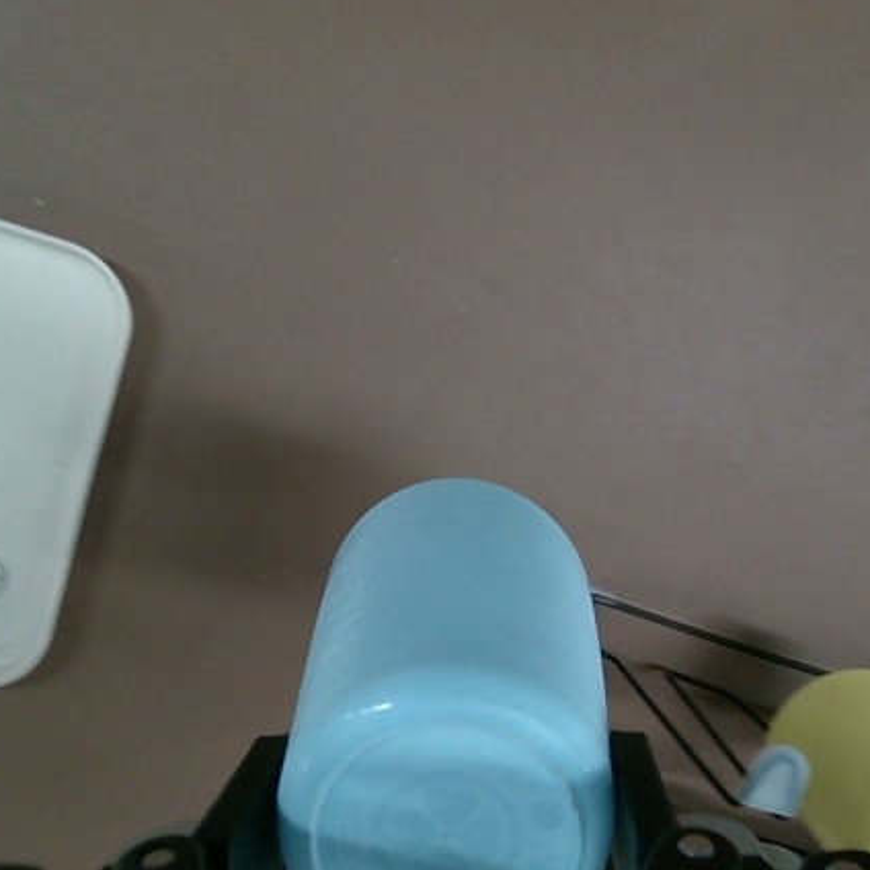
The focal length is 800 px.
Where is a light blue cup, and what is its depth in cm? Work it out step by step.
Pixel: (444, 793)
Endpoints: (296, 716), (606, 716)
Apparent size = 606 - 296 = 310 px
Actual size ≈ 5.5 cm
Distance = focal length × actual size / apparent size = 800 × 5.5 / 310 = 14.2 cm
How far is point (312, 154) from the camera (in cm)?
37.4
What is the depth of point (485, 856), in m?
0.133
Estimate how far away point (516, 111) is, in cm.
38.2
